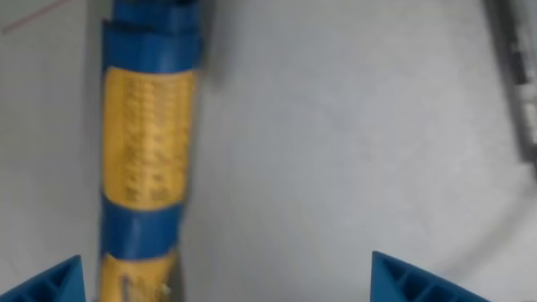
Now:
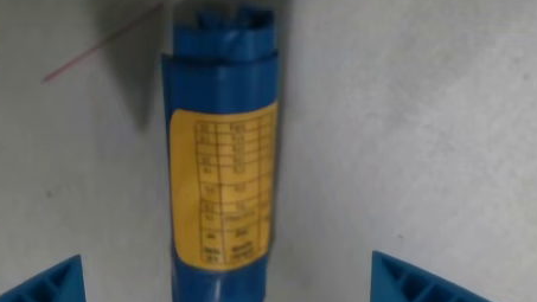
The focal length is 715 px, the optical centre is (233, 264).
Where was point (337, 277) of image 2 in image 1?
[244, 231]
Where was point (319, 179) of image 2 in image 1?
[233, 143]
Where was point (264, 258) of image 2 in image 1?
[179, 204]
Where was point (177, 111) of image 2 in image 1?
[110, 68]
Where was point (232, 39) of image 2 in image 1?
[161, 12]
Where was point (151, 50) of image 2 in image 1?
[95, 16]
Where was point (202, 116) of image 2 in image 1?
[130, 74]
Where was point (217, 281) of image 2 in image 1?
[136, 218]
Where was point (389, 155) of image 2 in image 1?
[293, 128]
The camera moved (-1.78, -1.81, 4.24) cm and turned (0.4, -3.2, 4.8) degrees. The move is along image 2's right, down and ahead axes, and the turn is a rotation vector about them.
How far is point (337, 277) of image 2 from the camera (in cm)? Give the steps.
Same point in image 1: (244, 231)
Lens distortion: small
Corrected for the turn = (244, 231) rotated by (-0.4, 3.2, -4.8) degrees = (281, 233)
Shift in x = 281 - 337 = -56 px
Pixels from centre = 281 - 233 = 48 px
Depth = (focal length * move right - pixels from centre * move ahead) / shift = (715 * (-1.78) - 48 * 4.24) / (-56) = (-1272.7 - 203.52) / (-56) = -1476.22 / (-56) = 26.4 cm
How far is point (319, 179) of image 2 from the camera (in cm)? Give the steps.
Same point in image 1: (233, 143)
Lens distortion: small
Corrected for the turn = (233, 143) rotated by (-0.4, 3.2, -4.8) degrees = (263, 147)
Shift in x = 263 - 319 = -56 px
Pixels from centre = 263 - 233 = 30 px
Depth = (focal length * move right - pixels from centre * move ahead) / shift = (715 * (-1.78) - 30 * 4.24) / (-56) = (-1272.7 - 127.2) / (-56) = -1399.9 / (-56) = 25.0 cm
